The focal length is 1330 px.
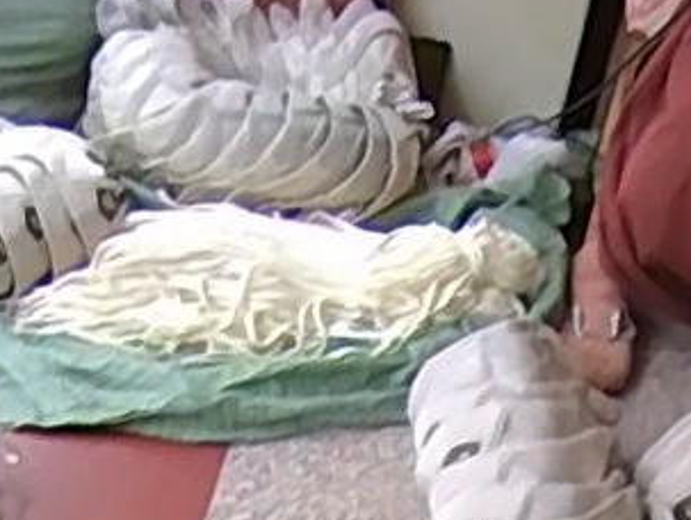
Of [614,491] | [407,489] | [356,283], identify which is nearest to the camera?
[614,491]

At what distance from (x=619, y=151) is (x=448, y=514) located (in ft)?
1.632

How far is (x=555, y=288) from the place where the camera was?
1496mm

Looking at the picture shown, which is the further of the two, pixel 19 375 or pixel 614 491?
pixel 19 375

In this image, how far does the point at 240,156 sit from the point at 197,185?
2.52 inches

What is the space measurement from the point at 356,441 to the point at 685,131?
17.21 inches

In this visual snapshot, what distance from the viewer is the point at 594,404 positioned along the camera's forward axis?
4.178 ft

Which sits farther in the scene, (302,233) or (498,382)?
(302,233)

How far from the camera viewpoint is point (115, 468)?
1259mm

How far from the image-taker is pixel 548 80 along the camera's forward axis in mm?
1876

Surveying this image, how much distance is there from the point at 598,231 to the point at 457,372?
0.351m

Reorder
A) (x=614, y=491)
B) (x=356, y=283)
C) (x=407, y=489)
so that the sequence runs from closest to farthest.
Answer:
1. (x=614, y=491)
2. (x=407, y=489)
3. (x=356, y=283)

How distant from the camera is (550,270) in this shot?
1.507 m

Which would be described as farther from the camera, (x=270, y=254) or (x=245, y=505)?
(x=270, y=254)

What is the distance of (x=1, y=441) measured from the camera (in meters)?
1.256

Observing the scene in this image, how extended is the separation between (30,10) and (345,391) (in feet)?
2.227

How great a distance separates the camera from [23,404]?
4.355 feet

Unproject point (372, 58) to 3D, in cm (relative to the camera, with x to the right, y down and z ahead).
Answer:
(3.4, -25.4, 168.3)

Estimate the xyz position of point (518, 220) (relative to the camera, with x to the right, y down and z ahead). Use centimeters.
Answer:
(20.6, -4.7, 159.8)

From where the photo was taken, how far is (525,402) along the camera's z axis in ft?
3.843

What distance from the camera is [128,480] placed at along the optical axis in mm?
1250

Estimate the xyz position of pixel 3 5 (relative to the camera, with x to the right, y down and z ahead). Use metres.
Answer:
(-0.449, -0.334, 1.732)

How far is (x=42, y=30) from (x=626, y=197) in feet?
2.511
